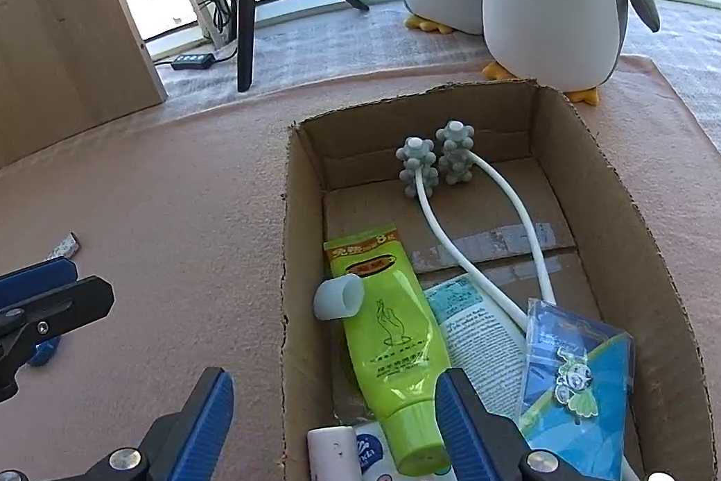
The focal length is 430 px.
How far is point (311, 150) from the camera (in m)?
0.27
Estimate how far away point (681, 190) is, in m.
0.23
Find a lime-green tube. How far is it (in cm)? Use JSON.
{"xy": [397, 349], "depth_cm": 18.5}
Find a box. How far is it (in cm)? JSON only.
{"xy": [605, 262], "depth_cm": 19.7}
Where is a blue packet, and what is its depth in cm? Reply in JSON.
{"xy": [578, 380], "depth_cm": 15.7}
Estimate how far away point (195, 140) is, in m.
0.39
